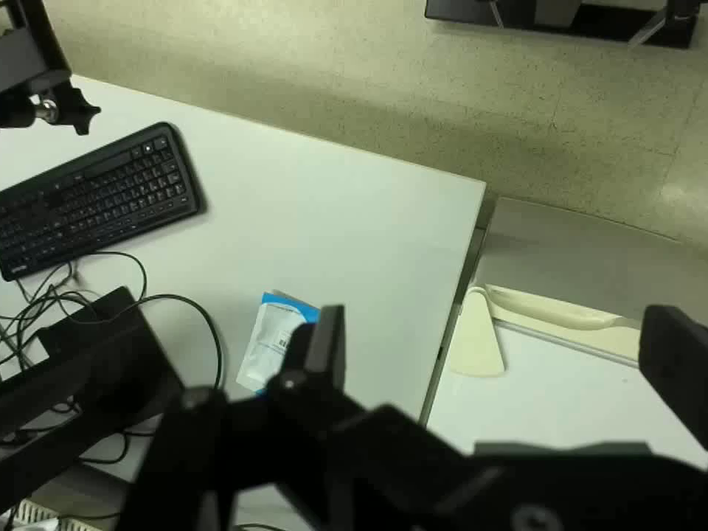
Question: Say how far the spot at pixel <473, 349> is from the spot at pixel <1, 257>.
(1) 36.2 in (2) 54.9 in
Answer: 1

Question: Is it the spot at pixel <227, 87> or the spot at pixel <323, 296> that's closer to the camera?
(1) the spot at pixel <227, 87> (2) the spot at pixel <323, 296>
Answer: 2

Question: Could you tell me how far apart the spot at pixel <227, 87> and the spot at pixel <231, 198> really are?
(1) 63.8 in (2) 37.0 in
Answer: 2

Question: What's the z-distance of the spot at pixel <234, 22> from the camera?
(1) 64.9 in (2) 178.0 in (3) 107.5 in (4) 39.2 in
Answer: 1

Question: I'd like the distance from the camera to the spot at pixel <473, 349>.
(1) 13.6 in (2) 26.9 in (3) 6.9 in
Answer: 2

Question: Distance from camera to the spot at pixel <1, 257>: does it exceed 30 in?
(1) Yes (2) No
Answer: 1

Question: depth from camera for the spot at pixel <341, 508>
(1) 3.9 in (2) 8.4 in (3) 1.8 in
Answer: 1

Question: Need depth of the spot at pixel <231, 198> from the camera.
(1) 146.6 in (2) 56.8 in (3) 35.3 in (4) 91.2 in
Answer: 3

